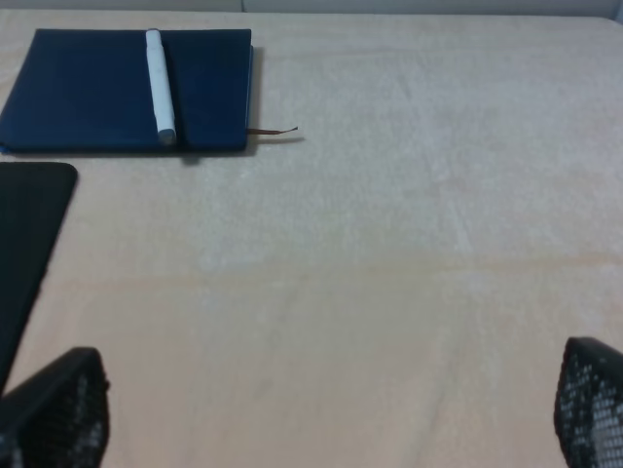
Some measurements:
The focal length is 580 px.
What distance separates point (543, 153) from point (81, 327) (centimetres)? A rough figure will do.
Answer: 39 cm
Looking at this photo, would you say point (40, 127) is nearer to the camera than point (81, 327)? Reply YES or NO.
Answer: NO
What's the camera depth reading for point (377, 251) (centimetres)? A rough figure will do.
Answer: 44 cm
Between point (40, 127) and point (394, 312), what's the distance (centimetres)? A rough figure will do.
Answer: 34 cm
